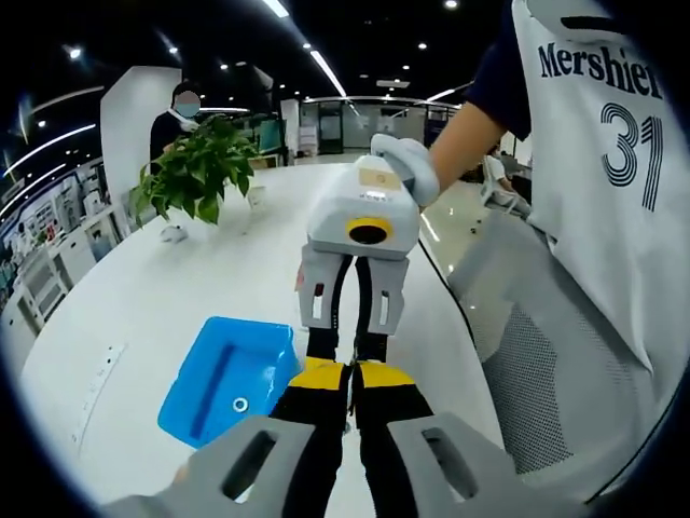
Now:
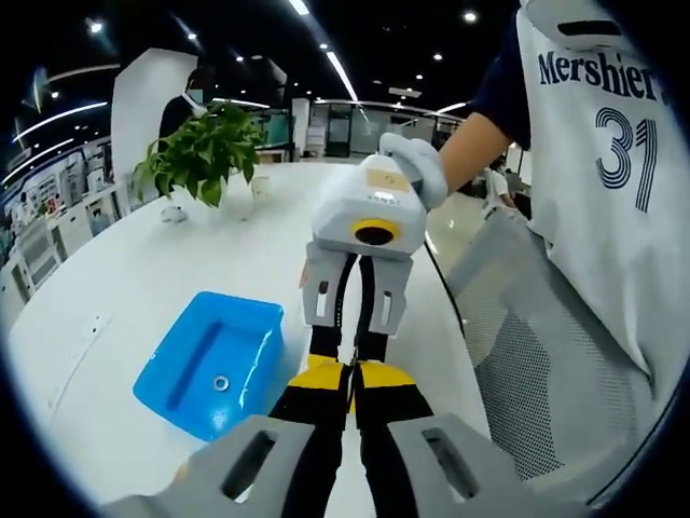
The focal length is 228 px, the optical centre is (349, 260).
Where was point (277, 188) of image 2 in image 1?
[274, 196]
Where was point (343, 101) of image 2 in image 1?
[332, 99]
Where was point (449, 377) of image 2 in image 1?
[458, 378]
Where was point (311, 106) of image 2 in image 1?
[300, 106]
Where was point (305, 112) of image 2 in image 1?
[295, 113]
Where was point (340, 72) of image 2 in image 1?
[326, 70]
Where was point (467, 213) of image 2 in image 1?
[466, 199]
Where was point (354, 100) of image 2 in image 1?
[342, 96]
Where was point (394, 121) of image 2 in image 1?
[384, 113]
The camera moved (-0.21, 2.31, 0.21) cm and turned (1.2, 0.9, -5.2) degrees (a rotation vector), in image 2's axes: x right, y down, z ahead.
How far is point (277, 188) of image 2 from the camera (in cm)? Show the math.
Same point in image 1: (274, 196)
Lens distortion: small
Corrected for the turn = (274, 196) rotated by (-1.2, -0.9, 5.2) degrees = (276, 194)
Parallax in y = 194 − 188 = 6 px, too small to triangulate
Depth by eye ≈ 89.6 cm
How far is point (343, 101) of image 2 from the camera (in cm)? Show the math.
Same point in image 1: (332, 99)
Lens distortion: too large to triangulate
Depth by eye ≈ 532.1 cm
